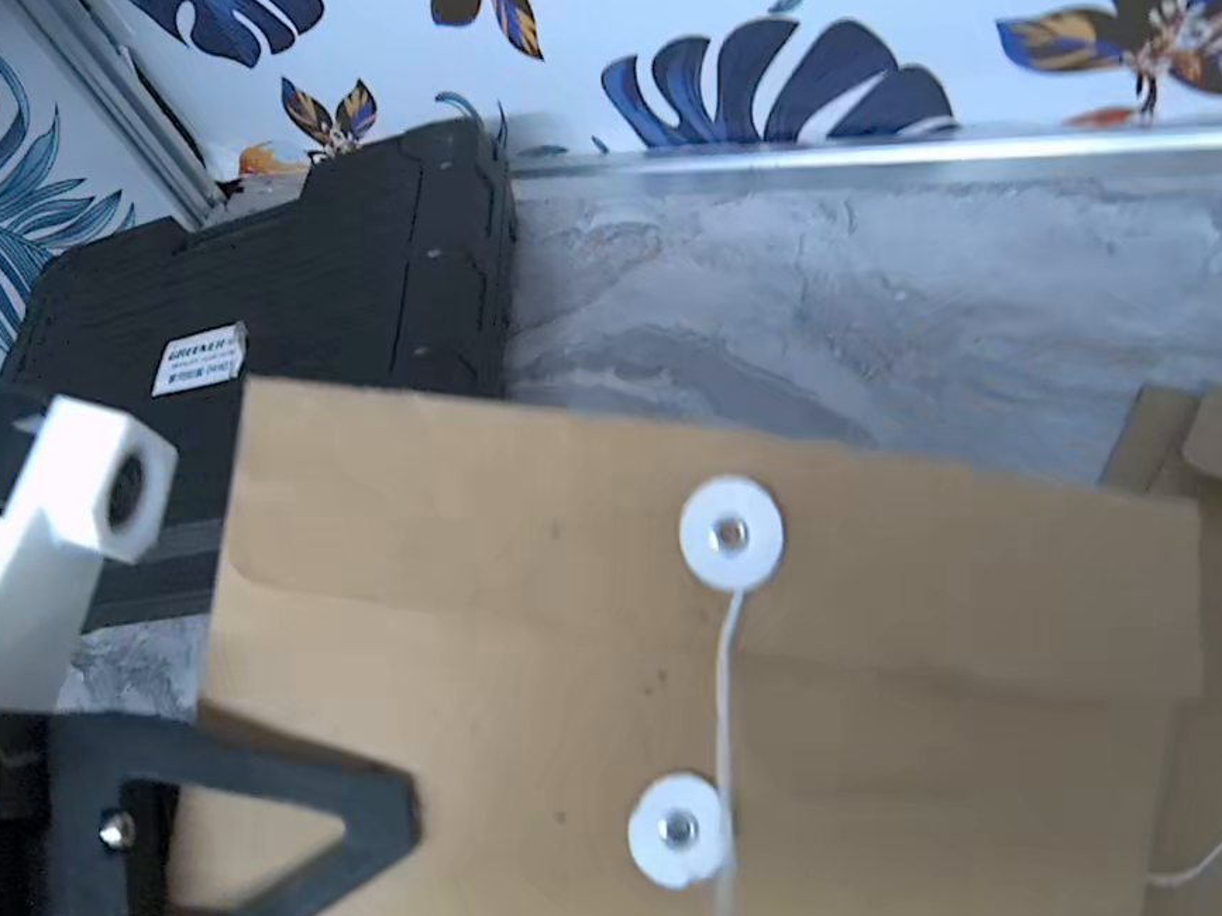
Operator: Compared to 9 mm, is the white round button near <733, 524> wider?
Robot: Yes
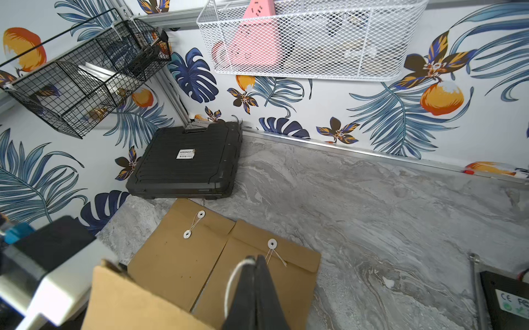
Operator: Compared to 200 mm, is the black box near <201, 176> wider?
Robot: Yes
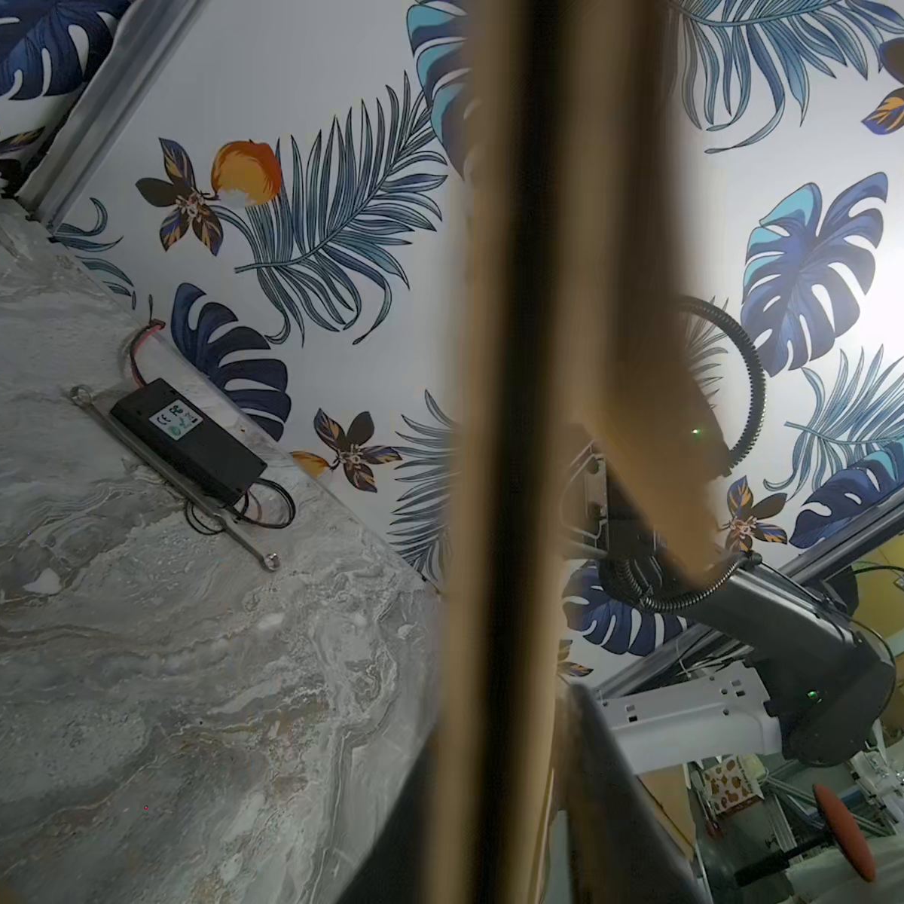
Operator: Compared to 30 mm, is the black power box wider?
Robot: Yes
